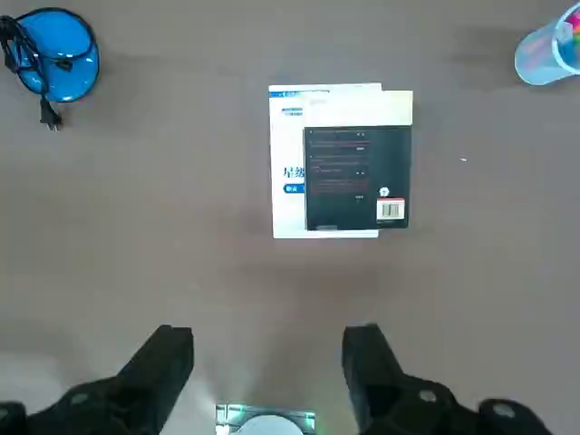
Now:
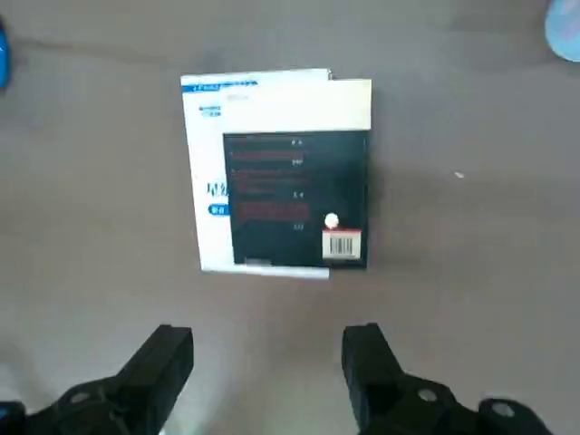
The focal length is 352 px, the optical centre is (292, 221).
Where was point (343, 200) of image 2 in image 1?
[393, 177]
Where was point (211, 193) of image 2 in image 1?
[287, 175]
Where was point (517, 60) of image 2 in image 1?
[499, 82]
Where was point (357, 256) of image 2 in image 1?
[402, 218]
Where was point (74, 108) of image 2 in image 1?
[157, 110]
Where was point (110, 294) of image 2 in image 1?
[174, 273]
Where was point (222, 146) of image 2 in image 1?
[302, 137]
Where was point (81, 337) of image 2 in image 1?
[139, 318]
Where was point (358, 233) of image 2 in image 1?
[403, 200]
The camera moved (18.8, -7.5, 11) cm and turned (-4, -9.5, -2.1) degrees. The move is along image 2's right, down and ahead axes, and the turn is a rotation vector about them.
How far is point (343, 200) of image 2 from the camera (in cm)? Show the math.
Same point in image 1: (393, 177)
Lens distortion: small
With the camera's turn undone = (393, 177) rotated by (4, 9.5, 2.1) degrees = (464, 153)
Disparity in x = 464 - 343 = 121 px
Pixels from centre = 464 - 292 = 172 px
Depth = (focal length * move right - pixels from centre * move ahead) / disparity = (352 * 18.8 - 172 * 11) / 121 = (6617.6 - 1892) / 121 = 4725.6 / 121 = 39.1 cm
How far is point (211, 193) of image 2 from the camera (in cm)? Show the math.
Same point in image 1: (287, 175)
Lens distortion: small
With the camera's turn undone = (287, 175) rotated by (4, 9.5, 2.1) degrees = (348, 150)
Disparity in x = 348 - 211 = 137 px
Pixels from centre = 348 - 292 = 56 px
Depth = (focal length * move right - pixels from centre * move ahead) / disparity = (352 * 18.8 - 56 * 11) / 137 = (6617.6 - 616) / 137 = 6001.6 / 137 = 43.8 cm
